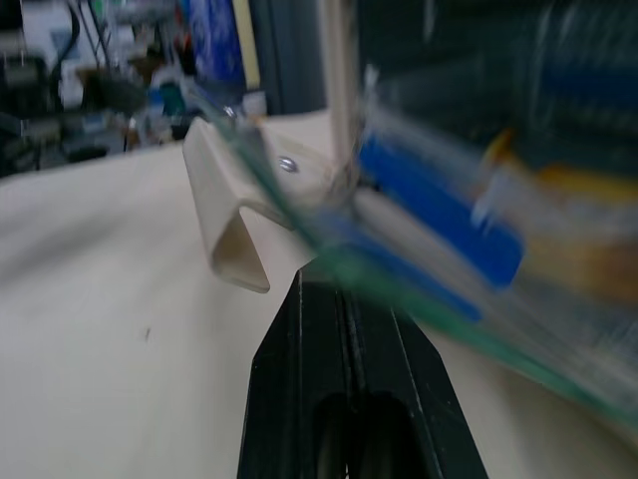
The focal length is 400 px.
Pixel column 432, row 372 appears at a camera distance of 6 cm.
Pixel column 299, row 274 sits 8 cm from the camera.
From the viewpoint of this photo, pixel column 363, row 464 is 6 cm away.
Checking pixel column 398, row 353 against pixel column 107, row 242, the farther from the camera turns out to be pixel column 107, row 242.
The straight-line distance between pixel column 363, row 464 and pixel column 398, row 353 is 2 cm.
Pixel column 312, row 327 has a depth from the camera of 7 cm.
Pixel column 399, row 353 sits 6 cm from the camera.
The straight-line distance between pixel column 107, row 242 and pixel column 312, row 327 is 35 cm.
